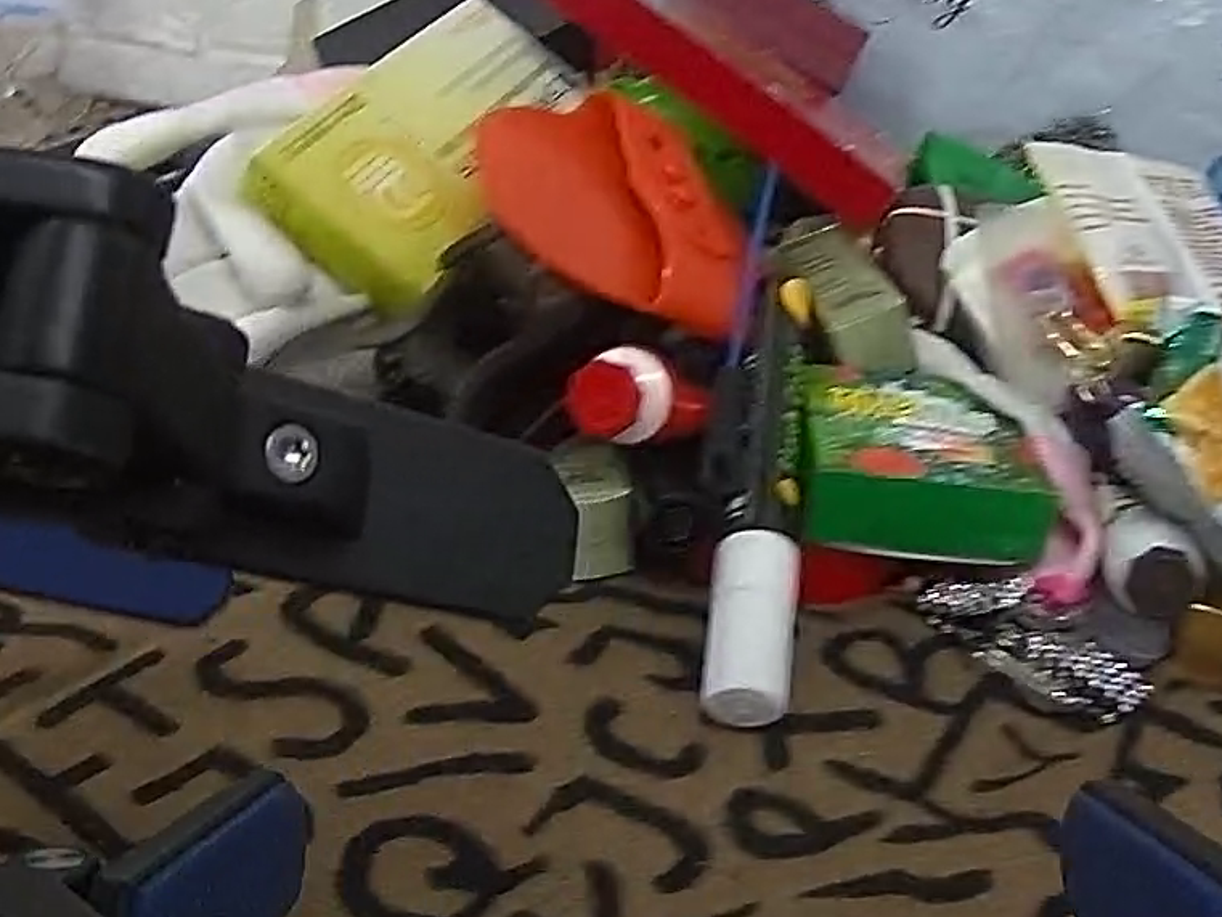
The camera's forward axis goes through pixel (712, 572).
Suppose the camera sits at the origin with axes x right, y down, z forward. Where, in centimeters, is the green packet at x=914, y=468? (5.1, -1.1, 27.6)
